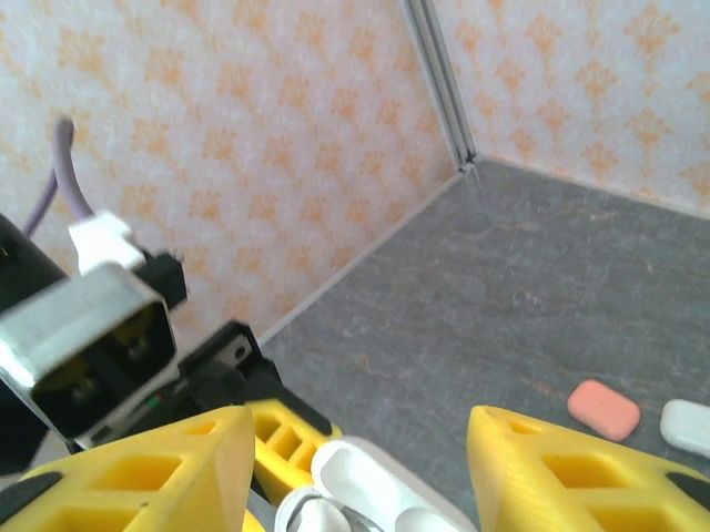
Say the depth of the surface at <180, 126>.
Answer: About 61.4 cm.
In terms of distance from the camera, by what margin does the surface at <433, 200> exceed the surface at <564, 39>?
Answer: About 24.1 cm.
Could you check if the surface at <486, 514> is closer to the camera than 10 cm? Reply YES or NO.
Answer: YES.
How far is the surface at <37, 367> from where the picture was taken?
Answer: About 10.9 cm.
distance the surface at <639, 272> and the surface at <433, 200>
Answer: About 37.3 cm.
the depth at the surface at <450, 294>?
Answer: About 63.2 cm.
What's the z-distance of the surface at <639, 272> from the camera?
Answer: About 52.9 cm.
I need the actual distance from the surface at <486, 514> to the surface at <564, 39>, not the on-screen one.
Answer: About 64.7 cm.
